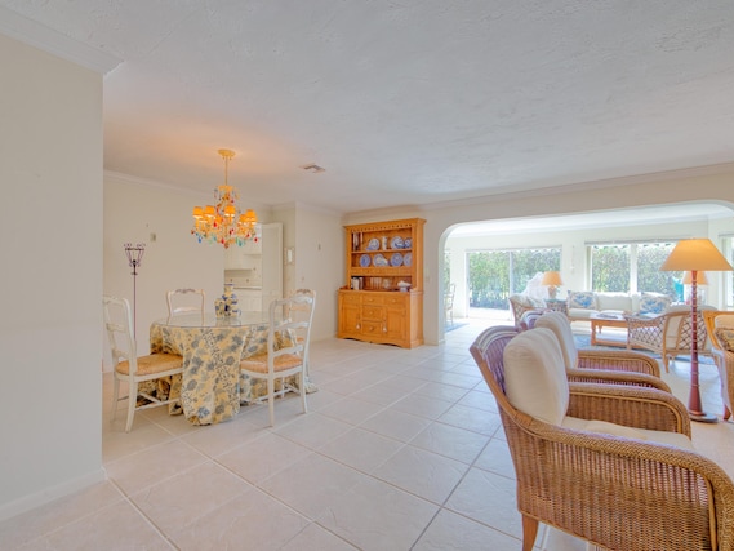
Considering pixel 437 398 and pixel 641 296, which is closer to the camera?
pixel 437 398

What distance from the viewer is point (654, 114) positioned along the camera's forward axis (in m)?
2.47

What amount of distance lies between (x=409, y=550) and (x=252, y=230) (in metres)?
3.04

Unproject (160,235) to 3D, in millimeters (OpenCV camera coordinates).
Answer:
(-2721, -527, 4448)

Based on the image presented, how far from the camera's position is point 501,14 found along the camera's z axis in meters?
1.52

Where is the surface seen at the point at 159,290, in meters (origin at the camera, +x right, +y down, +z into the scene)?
(-2.71, 0.20, 4.41)

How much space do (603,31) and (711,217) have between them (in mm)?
7144

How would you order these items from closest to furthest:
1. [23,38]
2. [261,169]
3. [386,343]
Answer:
[23,38], [261,169], [386,343]

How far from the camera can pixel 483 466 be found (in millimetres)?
2115

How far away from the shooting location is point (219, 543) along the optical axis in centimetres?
149

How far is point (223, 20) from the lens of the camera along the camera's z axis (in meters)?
1.56

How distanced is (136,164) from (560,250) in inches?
328

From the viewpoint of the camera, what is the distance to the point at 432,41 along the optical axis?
5.60 feet

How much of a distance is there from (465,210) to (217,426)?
14.4ft

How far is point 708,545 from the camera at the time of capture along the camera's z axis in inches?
41.5

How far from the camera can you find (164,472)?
6.61ft

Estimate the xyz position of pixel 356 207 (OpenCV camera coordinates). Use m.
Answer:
(-0.18, -1.21, 5.99)

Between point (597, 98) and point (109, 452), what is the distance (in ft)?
13.1

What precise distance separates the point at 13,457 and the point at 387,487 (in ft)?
6.10

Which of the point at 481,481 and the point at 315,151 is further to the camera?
the point at 315,151

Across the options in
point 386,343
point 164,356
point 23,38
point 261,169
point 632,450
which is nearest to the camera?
point 632,450

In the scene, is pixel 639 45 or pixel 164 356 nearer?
pixel 639 45

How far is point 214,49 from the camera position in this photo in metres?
1.76
